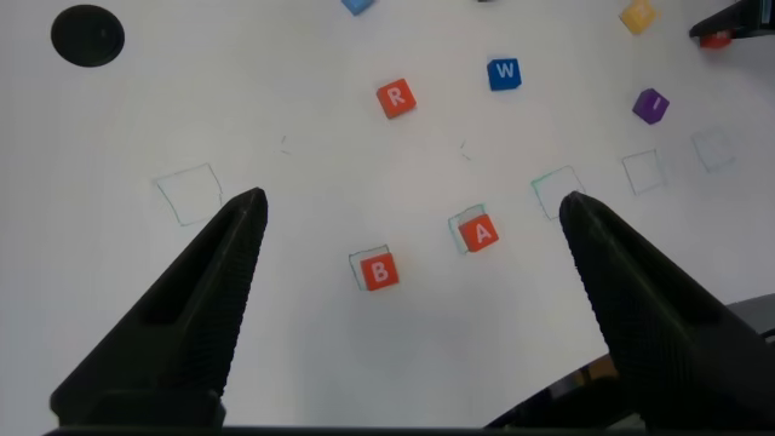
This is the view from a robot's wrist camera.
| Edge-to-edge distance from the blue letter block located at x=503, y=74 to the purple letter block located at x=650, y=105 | 6 inches |
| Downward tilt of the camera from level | 76 deg |
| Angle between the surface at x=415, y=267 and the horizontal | 0 deg |
